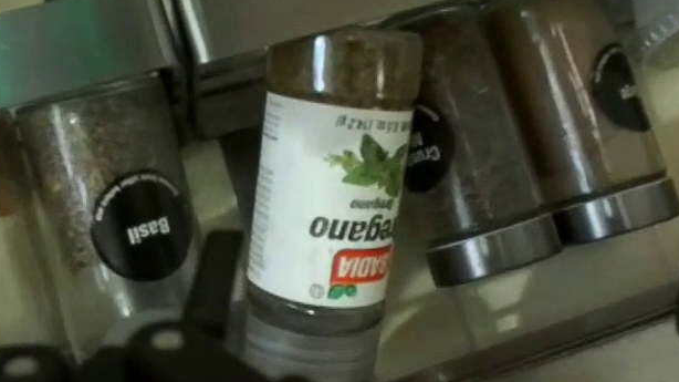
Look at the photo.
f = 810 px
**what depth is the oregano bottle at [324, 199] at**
roughly 22.4 cm

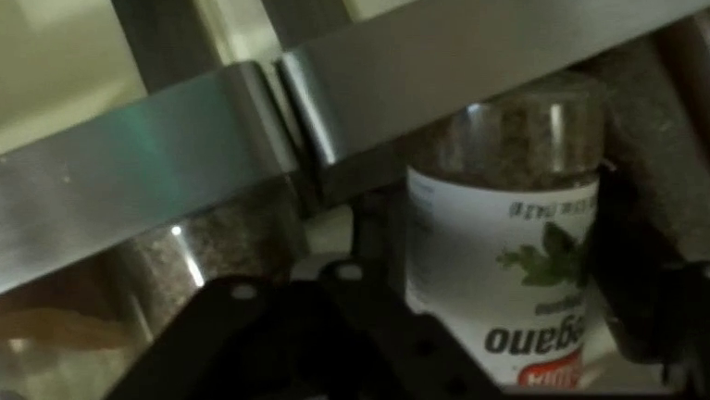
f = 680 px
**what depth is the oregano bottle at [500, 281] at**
roughly 14.7 cm

